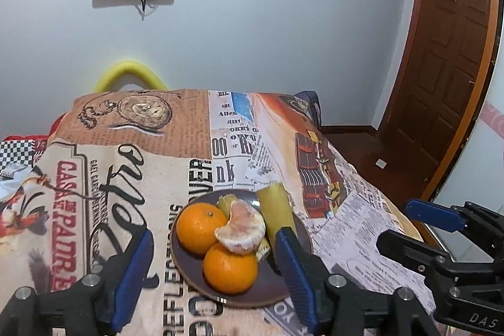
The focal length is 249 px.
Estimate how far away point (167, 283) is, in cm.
26.9
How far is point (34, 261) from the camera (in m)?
0.235
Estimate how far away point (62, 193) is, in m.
0.337
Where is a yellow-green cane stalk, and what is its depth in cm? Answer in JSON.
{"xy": [276, 208], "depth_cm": 28.7}
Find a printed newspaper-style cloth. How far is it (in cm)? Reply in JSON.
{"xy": [87, 191], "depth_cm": 36.7}
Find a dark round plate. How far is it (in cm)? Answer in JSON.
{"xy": [271, 291], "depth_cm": 26.6}
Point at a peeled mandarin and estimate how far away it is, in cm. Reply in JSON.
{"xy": [242, 227], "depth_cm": 27.3}
